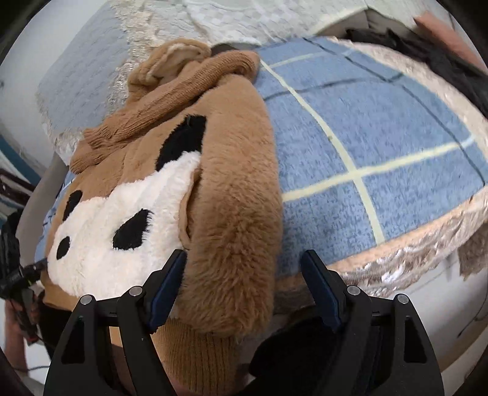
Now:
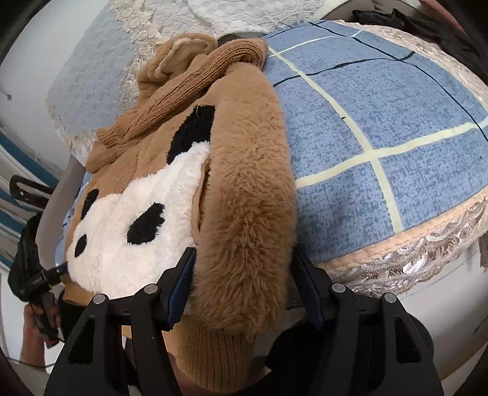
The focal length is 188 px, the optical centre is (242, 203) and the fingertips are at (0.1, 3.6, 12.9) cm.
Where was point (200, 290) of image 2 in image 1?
[190, 294]
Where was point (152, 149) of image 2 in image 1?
[139, 154]
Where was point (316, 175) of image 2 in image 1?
[302, 190]
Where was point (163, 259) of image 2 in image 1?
[150, 264]
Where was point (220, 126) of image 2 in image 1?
[212, 137]
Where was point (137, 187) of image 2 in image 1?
[124, 192]
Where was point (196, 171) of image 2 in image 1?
[185, 178]
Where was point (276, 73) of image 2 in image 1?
[266, 87]
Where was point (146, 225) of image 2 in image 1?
[133, 230]
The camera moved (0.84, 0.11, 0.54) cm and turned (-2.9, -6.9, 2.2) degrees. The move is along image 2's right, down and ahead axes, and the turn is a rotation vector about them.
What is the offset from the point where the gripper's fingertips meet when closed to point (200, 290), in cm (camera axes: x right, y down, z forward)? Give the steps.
Match in image 1: (190, 294)
Lens distortion: too large to triangulate
Depth by eye ≈ 9.0 cm
Right of the camera ≈ -2.2 cm
Down from the camera ≈ 4.6 cm
From the fingertips = (right, down, depth) - fingertips = (-2.2, 4.6, 9.0) - (0.1, 3.6, 12.9) = (-2.3, 1.0, -3.9) cm
Between the fingers? maybe
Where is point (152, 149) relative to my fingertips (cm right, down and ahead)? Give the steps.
Match in image 1: (139, 154)
Lens distortion: too large to triangulate
Depth by eye ≈ 23.0 cm
Right of the camera ≈ -12.3 cm
Down from the camera ≈ -7.4 cm
From the fingertips = (right, down, depth) - fingertips = (-12.3, -7.4, 23.0) - (0.1, 3.6, 12.9) = (-12.4, -11.0, 10.1) cm
Between the fingers? no
